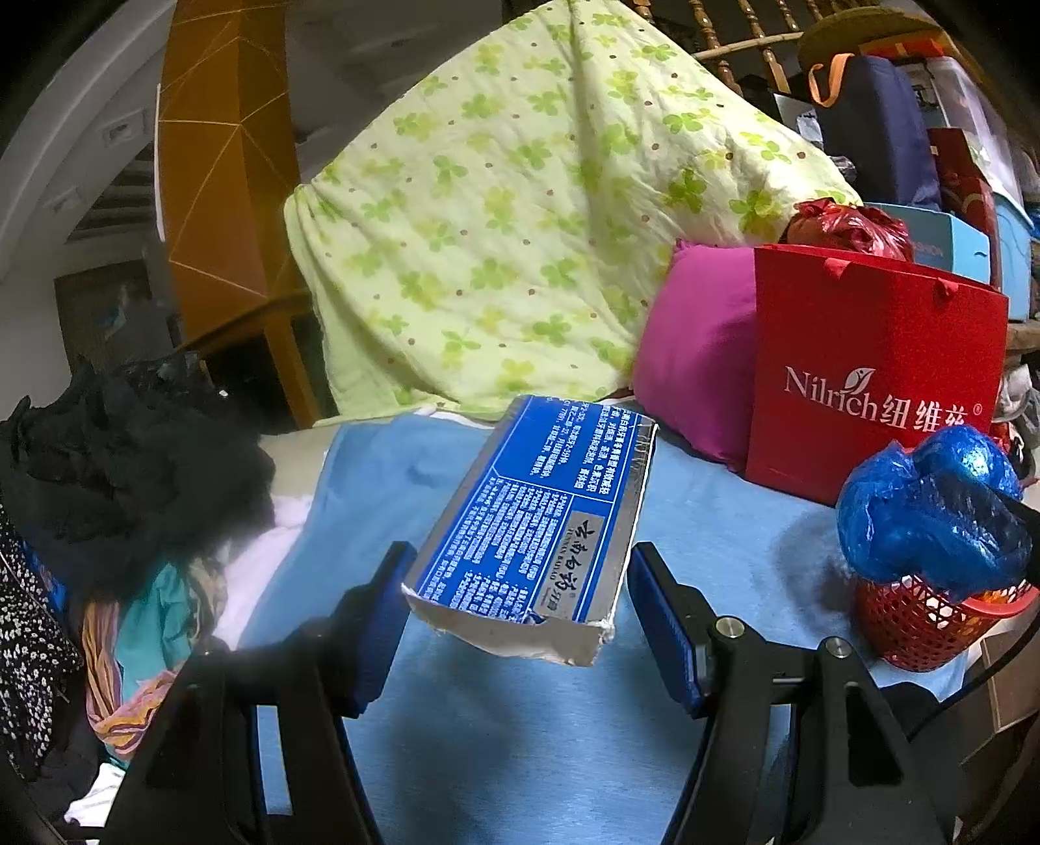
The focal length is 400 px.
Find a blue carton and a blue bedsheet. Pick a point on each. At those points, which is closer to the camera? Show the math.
Blue carton: at (540, 507), depth ≈ 11.7 cm
Blue bedsheet: at (507, 735), depth ≈ 28.2 cm
Compare the depths: 11.7 < 28.2
Closer: blue carton
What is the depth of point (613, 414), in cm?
14.6
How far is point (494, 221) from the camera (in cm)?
99.6
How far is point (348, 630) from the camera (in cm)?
7.4
